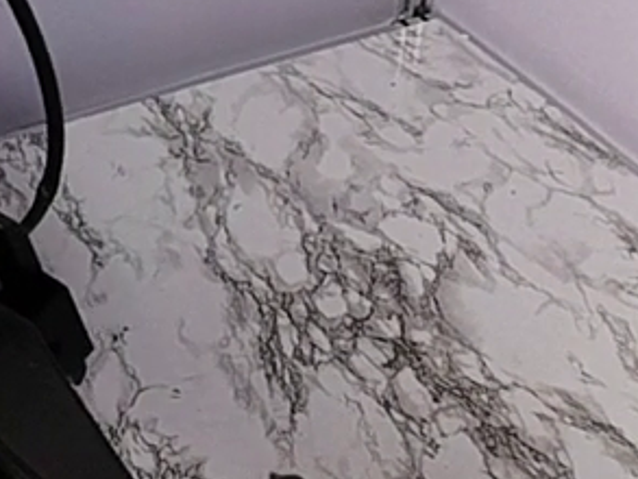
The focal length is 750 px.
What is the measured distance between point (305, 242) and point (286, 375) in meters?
0.123

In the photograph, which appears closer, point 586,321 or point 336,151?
point 586,321

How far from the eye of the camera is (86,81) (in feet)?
2.361

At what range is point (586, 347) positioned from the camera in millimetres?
530

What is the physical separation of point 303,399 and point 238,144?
26.2 cm

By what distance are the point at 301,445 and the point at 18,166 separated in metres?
0.349

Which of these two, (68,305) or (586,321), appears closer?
(68,305)

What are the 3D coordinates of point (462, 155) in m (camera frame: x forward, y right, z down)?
(0.672, 0.131, -0.073)

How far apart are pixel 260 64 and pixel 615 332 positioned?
437 millimetres

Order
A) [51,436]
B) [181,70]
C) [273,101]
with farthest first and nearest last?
[181,70] → [273,101] → [51,436]

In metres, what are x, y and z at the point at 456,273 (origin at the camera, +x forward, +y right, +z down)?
(0.572, 0.105, 0.027)

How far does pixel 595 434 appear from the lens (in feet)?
1.571

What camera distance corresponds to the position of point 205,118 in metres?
0.681

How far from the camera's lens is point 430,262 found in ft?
1.896

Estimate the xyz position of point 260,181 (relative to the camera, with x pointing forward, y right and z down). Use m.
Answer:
(0.626, -0.049, -0.048)

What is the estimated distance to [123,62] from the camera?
731mm

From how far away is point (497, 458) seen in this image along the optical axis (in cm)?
46.4

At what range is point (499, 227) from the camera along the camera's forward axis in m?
0.611

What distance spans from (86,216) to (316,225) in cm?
18.4

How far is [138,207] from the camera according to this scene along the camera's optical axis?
1.944 feet

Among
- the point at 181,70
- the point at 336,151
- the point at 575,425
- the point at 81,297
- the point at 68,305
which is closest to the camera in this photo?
the point at 68,305

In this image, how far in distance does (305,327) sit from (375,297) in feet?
0.195

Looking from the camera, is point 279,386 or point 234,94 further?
point 234,94
